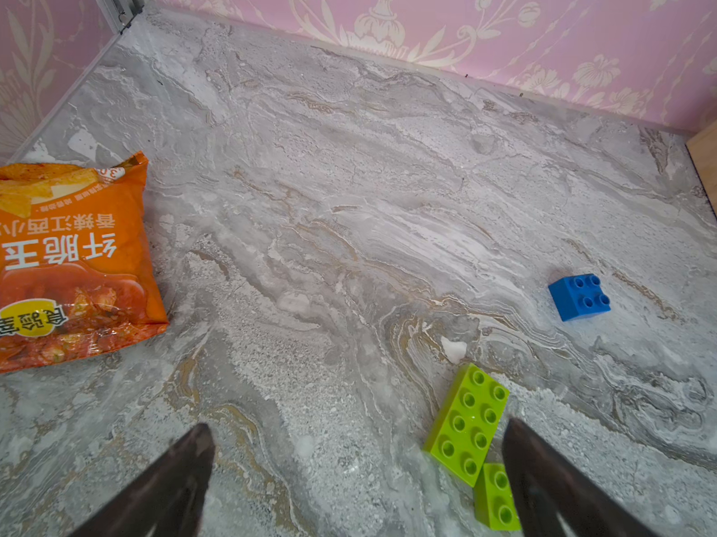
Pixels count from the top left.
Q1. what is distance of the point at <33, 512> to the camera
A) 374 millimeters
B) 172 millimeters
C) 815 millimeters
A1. B

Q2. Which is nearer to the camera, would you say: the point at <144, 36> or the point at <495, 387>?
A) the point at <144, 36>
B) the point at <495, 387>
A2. B

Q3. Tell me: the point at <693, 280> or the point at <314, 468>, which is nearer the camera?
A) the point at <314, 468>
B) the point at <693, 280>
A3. A

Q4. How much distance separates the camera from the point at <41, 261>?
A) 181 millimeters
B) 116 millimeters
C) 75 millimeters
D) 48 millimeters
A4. A

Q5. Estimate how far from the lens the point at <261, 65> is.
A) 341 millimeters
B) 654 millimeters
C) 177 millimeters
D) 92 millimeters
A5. A

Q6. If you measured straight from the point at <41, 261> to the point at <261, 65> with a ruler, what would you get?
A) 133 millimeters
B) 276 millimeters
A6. B

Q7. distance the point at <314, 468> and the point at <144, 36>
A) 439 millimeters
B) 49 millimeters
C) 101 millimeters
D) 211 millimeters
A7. A

